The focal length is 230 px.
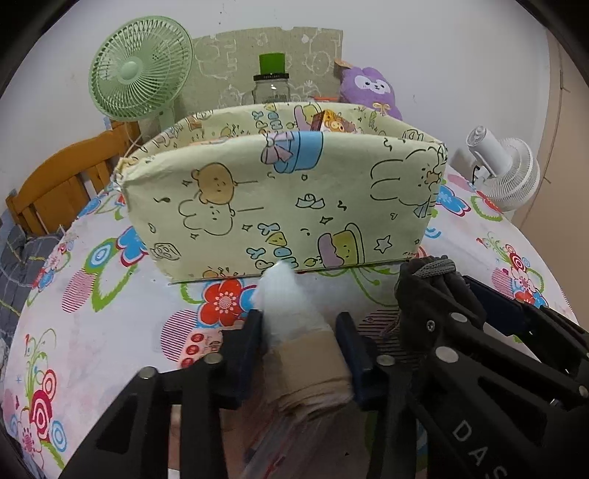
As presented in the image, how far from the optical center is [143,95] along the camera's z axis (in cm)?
24.1

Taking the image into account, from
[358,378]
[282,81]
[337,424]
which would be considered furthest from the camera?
[282,81]

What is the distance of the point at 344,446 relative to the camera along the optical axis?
0.082 m

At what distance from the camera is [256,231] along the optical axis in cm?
12.6

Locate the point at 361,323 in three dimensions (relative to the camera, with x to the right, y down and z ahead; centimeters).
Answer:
(4.0, 4.1, 13.3)

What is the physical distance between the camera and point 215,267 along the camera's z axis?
14.1 cm

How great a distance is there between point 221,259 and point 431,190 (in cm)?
13.7

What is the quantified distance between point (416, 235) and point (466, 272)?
0.072 m

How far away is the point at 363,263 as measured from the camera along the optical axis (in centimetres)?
15.8

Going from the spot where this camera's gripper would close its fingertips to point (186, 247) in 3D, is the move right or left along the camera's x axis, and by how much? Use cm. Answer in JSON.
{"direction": "left", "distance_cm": 6.5}

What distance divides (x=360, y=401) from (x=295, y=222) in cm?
9.5

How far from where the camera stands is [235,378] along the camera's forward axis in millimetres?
66

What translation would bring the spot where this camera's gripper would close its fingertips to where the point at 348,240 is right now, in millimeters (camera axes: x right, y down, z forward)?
(33, -45, 11)

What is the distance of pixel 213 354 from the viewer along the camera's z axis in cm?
7.3

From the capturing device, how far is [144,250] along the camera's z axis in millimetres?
184

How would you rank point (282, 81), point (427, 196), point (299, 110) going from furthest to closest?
point (282, 81), point (299, 110), point (427, 196)

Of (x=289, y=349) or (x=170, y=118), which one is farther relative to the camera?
(x=170, y=118)

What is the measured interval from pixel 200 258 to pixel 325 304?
0.085 m

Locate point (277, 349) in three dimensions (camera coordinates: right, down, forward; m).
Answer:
(-0.008, 0.036, 0.084)

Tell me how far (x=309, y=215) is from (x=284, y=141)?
0.045 metres

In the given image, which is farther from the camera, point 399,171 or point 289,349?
point 399,171

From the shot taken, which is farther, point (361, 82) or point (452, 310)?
point (361, 82)

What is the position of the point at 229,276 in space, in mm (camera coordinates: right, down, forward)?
(-46, 13, 150)

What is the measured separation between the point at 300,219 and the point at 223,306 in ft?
0.251

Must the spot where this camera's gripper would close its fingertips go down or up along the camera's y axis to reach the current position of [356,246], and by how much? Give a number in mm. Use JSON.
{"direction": "up", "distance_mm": 42}

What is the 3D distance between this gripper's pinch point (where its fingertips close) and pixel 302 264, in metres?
0.036

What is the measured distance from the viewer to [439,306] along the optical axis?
80 millimetres
